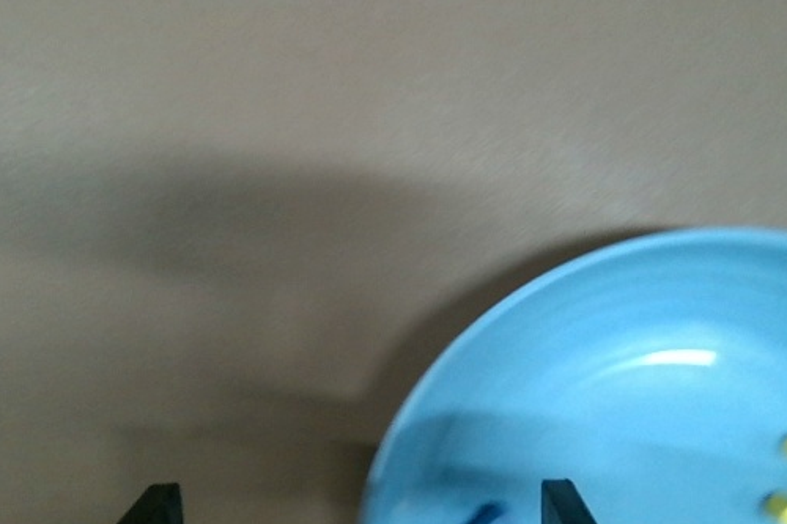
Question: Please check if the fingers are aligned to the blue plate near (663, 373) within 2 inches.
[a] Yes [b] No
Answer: b

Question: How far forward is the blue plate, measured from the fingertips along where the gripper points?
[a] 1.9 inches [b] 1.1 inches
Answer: b

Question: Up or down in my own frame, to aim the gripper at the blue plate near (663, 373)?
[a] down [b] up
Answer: b

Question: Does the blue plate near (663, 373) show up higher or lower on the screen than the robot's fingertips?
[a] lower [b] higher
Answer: b

